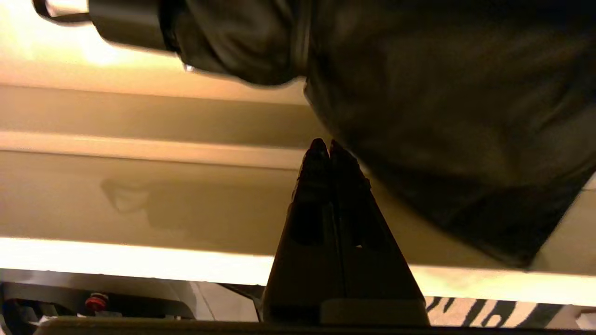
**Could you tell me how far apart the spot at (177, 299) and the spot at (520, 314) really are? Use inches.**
32.8 inches

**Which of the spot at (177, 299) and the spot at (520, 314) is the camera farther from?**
the spot at (520, 314)

